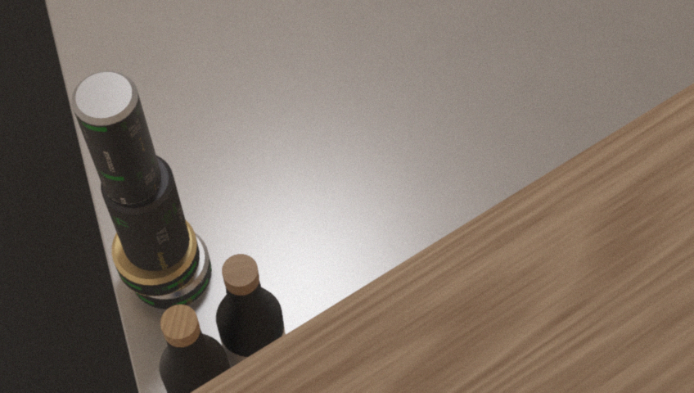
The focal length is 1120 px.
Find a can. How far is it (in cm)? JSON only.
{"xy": [117, 136], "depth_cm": 90.4}
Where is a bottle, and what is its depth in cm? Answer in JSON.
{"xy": [188, 352], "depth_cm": 92.1}
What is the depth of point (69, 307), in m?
2.07
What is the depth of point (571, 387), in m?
0.61
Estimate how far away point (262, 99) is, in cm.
129.1
